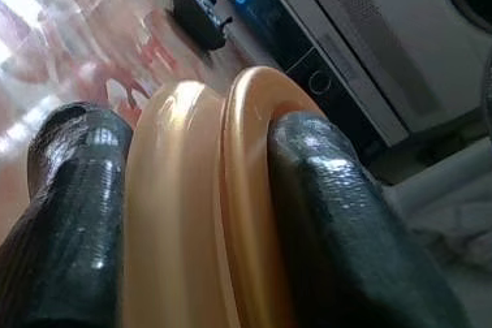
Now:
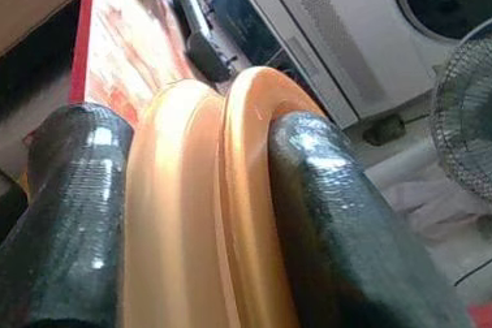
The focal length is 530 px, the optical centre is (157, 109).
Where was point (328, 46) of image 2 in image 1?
[367, 44]
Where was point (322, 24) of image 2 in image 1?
[358, 17]
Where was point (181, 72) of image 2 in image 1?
[153, 21]
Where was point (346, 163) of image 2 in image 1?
on the gripper
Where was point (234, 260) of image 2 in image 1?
on the gripper
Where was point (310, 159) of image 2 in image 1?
on the gripper
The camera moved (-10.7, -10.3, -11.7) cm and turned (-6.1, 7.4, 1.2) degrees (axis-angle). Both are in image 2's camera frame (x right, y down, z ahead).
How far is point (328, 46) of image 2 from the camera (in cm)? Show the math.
Same point in image 1: (367, 44)
Lens distortion: small
With the camera's turn undone = (367, 44) rotated by (6.1, -7.4, -1.2) degrees = (292, -14)
Shift in y = -14 - 46 = -60 px
Pixels from centre = -14 - 109 = -123 px
Depth = (focal length * move down - pixels from centre * move ahead) / shift = (530 * (-10.3) - (-123) * (-11.7)) / (-60) = (-5459 - 1439.1) / (-60) = -6898.1 / (-60) = 115.0 cm
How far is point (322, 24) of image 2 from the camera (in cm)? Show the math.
Same point in image 1: (358, 17)
Lens distortion: small
With the camera's turn undone = (358, 17) rotated by (6.1, -7.4, -1.2) degrees = (284, -41)
Shift in y = -41 - 24 = -65 px
Pixels from centre = -41 - 109 = -150 px
Depth = (focal length * move down - pixels from centre * move ahead) / shift = (530 * (-10.3) - (-150) * (-11.7)) / (-65) = (-5459 - 1755) / (-65) = -7214 / (-65) = 111.0 cm
